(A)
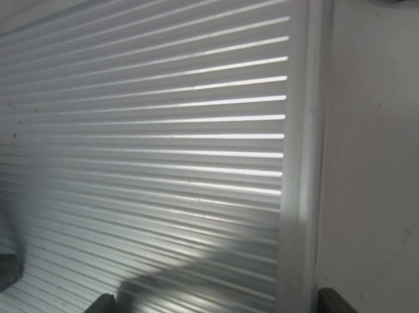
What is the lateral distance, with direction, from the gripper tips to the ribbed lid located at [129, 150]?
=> 2.9 cm to the left
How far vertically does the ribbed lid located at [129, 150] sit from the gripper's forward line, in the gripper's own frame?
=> 4.9 cm up
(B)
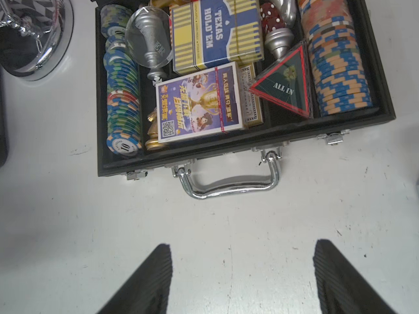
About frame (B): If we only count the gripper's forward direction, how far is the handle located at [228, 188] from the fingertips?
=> 10.5 cm
